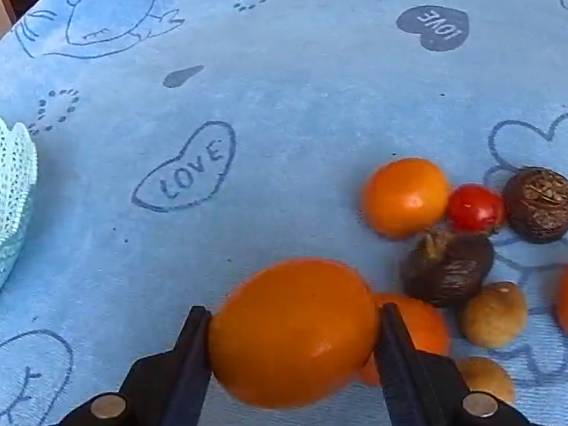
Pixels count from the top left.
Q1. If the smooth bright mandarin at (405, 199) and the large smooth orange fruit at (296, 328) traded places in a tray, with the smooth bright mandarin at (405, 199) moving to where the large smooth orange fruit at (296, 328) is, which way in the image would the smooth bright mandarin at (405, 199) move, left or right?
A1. left

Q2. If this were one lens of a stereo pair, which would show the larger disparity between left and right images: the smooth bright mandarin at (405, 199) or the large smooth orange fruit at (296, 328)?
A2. the large smooth orange fruit

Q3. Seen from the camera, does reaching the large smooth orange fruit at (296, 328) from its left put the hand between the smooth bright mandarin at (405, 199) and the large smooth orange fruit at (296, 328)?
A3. no

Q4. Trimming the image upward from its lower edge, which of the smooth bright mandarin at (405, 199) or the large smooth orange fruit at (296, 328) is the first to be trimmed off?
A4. the large smooth orange fruit

